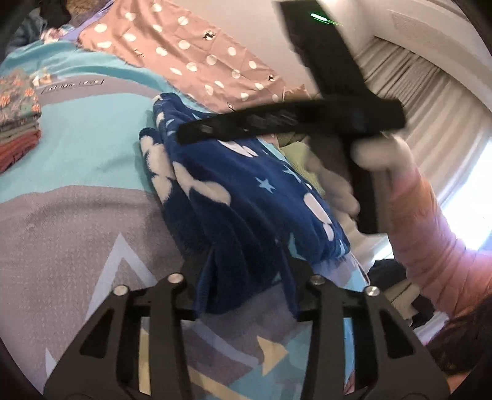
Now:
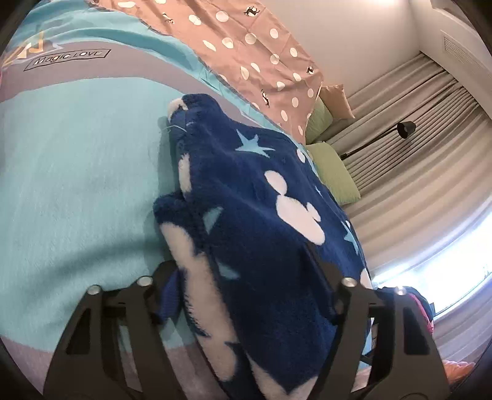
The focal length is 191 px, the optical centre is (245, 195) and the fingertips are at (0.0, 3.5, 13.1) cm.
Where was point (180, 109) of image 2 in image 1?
[159, 100]
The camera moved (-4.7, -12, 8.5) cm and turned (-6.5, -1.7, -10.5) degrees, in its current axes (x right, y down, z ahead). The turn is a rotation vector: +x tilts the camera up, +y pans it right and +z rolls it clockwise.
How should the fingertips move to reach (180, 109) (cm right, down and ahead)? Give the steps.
Same point in image 1: (159, 100)
Lens distortion: too large to triangulate
Depth by eye ≈ 15.3 cm
Right of the camera ≈ -5.9 cm
Down from the camera ≈ -7.7 cm
From the fingertips = (right, down, depth) - fingertips = (-5.9, -7.7, 15.3) - (0.0, 3.5, 13.1) = (-5.9, -11.2, 2.2) cm
Between the fingers? no
